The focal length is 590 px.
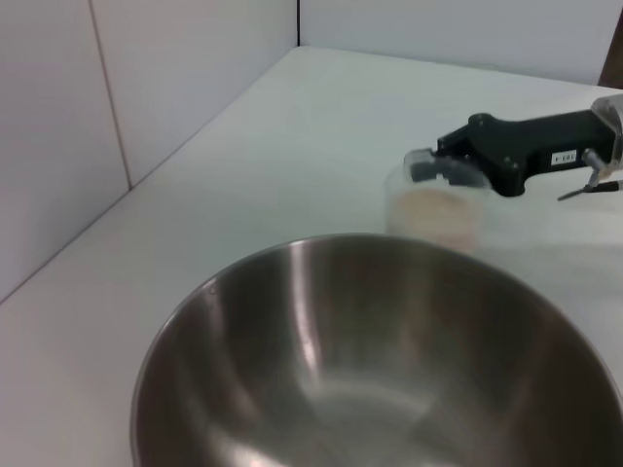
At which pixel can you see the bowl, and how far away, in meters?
(379, 370), 0.387 meters

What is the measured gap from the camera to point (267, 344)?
37.0 cm

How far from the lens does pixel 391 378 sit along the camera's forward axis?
1.256ft

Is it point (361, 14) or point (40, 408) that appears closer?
point (40, 408)

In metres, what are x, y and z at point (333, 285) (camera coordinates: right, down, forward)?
(0.019, 0.032, 0.386)

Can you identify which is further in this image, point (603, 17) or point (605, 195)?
point (603, 17)

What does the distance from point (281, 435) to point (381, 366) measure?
80 mm

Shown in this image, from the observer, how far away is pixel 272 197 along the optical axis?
552mm

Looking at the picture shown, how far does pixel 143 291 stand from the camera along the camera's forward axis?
1.493ft

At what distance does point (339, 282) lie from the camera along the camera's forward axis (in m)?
0.39

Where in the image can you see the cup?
[434, 209]

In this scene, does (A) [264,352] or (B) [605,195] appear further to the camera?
(B) [605,195]

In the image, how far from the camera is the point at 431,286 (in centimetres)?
38.4

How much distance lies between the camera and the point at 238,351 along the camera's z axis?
0.36 m

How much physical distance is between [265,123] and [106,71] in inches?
8.24

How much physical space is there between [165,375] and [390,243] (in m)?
0.16

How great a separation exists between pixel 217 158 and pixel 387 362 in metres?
0.31

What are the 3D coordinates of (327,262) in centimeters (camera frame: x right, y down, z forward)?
(1.5, 1.7, 38.2)

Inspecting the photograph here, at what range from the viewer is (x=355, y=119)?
673 millimetres
